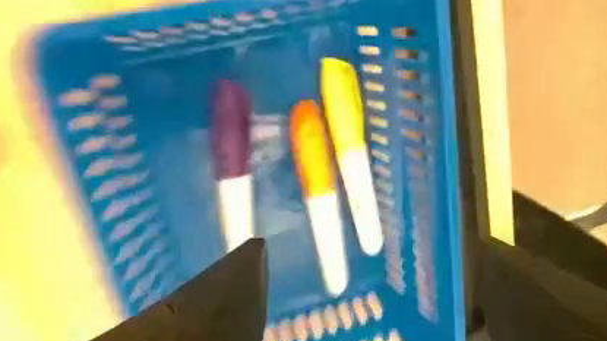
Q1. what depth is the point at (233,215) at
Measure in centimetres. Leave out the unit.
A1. 19.0

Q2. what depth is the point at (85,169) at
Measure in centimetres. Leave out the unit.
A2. 13.3

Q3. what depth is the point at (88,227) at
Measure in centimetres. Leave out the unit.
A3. 13.3

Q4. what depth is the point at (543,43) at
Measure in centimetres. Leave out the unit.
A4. 111.9

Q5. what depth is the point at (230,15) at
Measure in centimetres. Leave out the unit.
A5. 12.6

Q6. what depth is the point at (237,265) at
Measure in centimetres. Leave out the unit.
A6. 9.0

